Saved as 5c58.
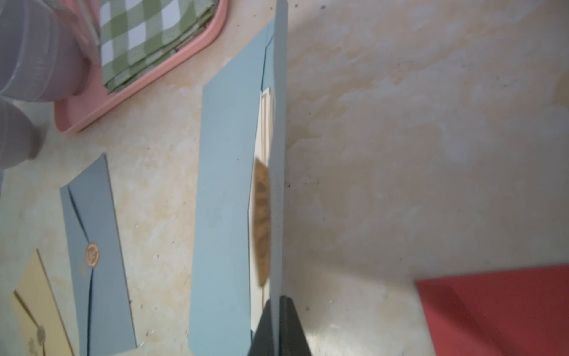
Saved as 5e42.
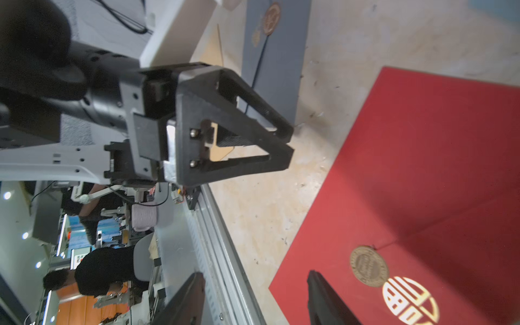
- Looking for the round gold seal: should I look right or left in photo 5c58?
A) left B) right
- A
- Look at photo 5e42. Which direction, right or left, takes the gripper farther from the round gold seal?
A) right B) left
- B
